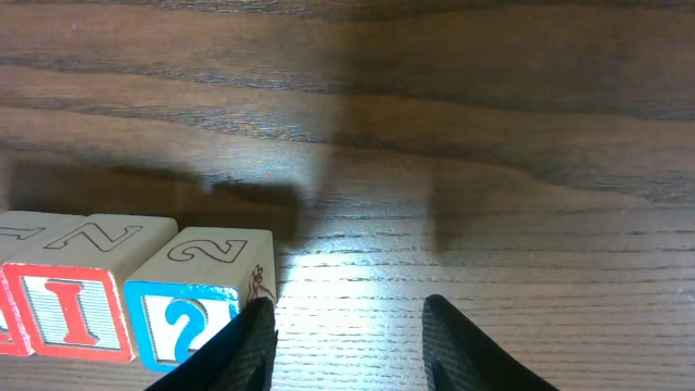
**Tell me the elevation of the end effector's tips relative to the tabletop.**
0.021 m.

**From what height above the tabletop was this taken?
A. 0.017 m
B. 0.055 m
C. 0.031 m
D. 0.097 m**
D

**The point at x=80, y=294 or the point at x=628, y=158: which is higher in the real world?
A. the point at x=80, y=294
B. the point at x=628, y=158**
A

